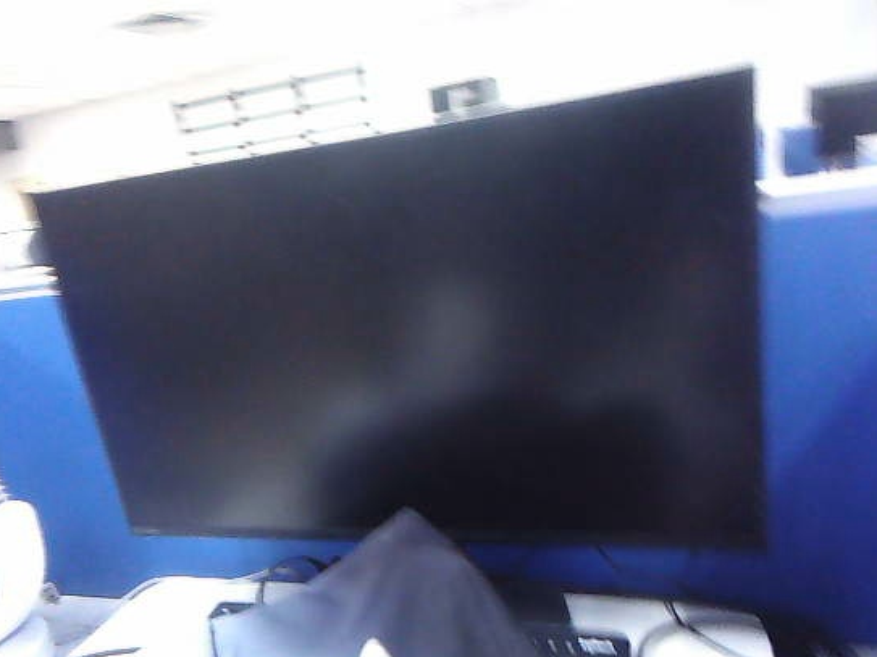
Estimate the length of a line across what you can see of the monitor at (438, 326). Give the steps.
Real span ≈ 62.8 cm
Endpoints: (75, 347), (760, 309)
Span in pixels = √((760 − 75)² + (347 − 309)²) = 686 px
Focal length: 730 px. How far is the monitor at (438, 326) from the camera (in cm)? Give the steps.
Depth = focal length × real span / span in pixels = 730 × 62.8 / 686 = 66.8 cm
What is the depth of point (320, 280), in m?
0.630
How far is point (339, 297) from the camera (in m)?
0.630
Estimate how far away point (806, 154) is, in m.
2.004
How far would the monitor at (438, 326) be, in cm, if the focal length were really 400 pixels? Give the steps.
Depth = focal length × real span / span in pixels = 400 × 62.8 / 686 = 36.6 cm
